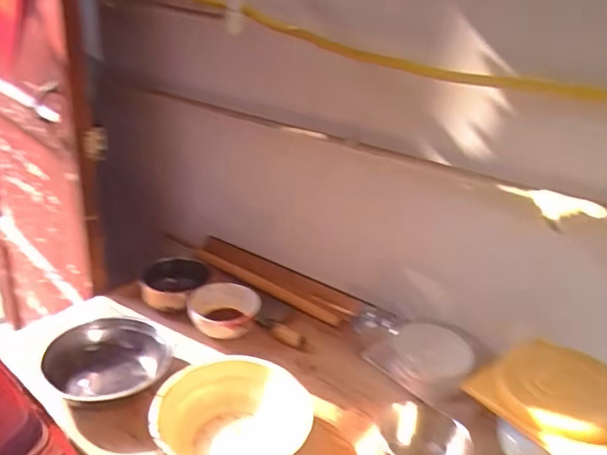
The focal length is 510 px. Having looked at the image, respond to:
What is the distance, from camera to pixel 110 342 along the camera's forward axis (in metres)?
1.023

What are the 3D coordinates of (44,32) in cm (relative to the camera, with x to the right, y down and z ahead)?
(-57.3, -43.1, 112.3)

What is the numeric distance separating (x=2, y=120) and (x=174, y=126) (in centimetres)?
62.7

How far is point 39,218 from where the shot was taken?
1509 mm

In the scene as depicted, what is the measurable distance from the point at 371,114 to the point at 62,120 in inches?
27.64

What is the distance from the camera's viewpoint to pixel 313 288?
49.59 inches

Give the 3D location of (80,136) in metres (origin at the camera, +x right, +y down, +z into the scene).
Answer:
(-0.485, -0.197, 1.104)

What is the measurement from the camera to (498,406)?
2.462ft

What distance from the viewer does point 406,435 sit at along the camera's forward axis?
0.840 m

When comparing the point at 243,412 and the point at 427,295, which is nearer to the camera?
the point at 243,412

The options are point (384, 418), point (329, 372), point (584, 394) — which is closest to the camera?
point (584, 394)

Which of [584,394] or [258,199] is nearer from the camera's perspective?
[584,394]

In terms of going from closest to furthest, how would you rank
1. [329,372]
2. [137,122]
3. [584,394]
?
[584,394]
[329,372]
[137,122]

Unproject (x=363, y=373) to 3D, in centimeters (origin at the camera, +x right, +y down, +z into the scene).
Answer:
(11.6, 27.9, 97.2)

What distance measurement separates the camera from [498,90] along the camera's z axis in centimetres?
81.9

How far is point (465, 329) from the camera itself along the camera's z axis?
101.5 cm

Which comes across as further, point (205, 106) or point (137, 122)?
point (137, 122)

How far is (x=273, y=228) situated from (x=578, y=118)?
0.781 m

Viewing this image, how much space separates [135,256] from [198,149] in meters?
0.421

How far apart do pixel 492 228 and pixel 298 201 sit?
0.492 meters

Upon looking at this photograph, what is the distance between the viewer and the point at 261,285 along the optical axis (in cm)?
131.3

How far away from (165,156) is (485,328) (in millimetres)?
997

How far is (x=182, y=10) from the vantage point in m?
1.375
